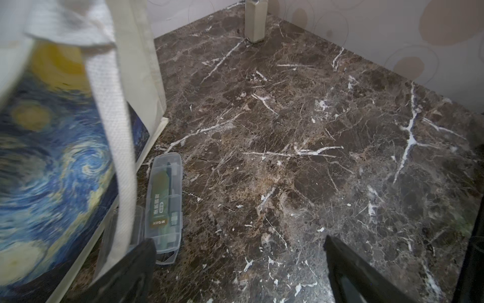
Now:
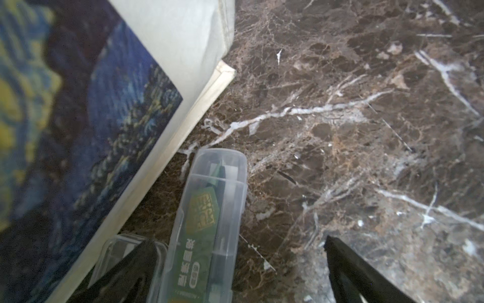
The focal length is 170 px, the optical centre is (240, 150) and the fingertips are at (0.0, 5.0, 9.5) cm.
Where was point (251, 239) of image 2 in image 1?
[189, 191]
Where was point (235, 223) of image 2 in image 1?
[179, 183]
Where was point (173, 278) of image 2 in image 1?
[150, 213]
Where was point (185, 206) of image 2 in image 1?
[151, 182]
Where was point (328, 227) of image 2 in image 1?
[224, 174]
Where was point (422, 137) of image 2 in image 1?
[258, 127]
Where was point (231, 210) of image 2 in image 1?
[176, 178]
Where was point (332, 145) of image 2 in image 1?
[221, 140]
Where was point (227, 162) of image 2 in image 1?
[171, 161]
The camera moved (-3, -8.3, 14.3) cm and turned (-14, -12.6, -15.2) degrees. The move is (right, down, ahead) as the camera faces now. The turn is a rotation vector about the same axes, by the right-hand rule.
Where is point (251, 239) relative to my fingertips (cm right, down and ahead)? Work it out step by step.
Same point in image 1: (189, 191)
Lens distortion: small
Without the rotation = (189, 191) rotated by (14, 12.6, 15.2) degrees = (225, 139)
Parallax in y = 139 - 239 = -100 px
Pixels from centre = 139 - 150 = -11 px
Depth = (focal length * move down - pixels from centre * move ahead) / parallax = (170 * (-8.3) - (-11) * 14.3) / (-100) = (-1411 - (-157.3)) / (-100) = -1253.7 / (-100) = 12.5 cm
Right of the camera: about 0.8 cm
Down from the camera: about 6.1 cm
Offset = (right, down, depth) - fingertips = (0.8, 6.1, 12.5) - (0.0, 5.0, 9.5) = (0.8, 1.1, 3.0) cm
Between the fingers? no
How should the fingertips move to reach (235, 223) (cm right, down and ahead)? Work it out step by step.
Same point in image 1: (179, 183)
Lens distortion: small
Without the rotation = (179, 183) rotated by (14, 12.6, 15.2) degrees = (218, 129)
Parallax in y = 129 - 223 = -94 px
Pixels from centre = 129 - 150 = -21 px
Depth = (focal length * move down - pixels from centre * move ahead) / parallax = (170 * (-8.3) - (-21) * 14.3) / (-94) = (-1411 - (-300.3)) / (-94) = -1110.7 / (-94) = 11.8 cm
Right of the camera: about -0.3 cm
Down from the camera: about 4.7 cm
Offset = (right, down, depth) - fingertips = (-0.3, 4.7, 11.8) - (0.0, 5.0, 9.5) = (-0.3, -0.3, 2.3) cm
Between the fingers? no
